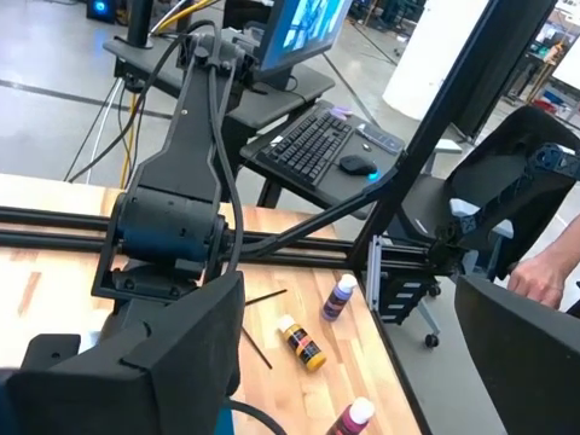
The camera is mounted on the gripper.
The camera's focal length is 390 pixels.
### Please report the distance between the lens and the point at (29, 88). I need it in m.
2.50

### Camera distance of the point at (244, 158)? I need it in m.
0.98

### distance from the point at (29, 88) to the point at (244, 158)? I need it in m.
2.22

